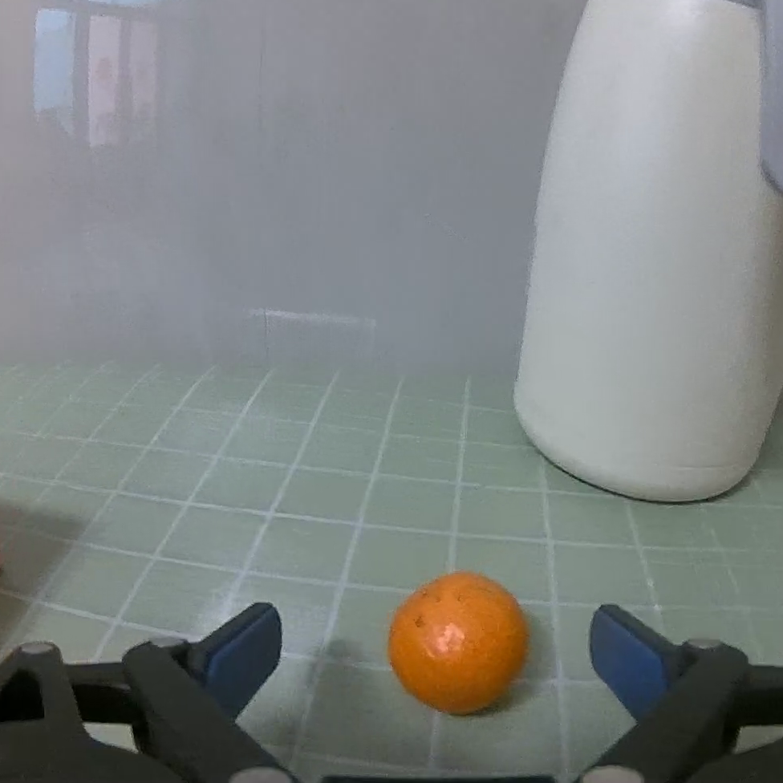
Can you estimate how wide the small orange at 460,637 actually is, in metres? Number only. 0.037
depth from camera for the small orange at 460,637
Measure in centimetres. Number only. 14.5
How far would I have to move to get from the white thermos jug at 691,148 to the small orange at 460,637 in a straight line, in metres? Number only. 0.174
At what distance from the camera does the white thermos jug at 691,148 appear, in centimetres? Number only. 17.0
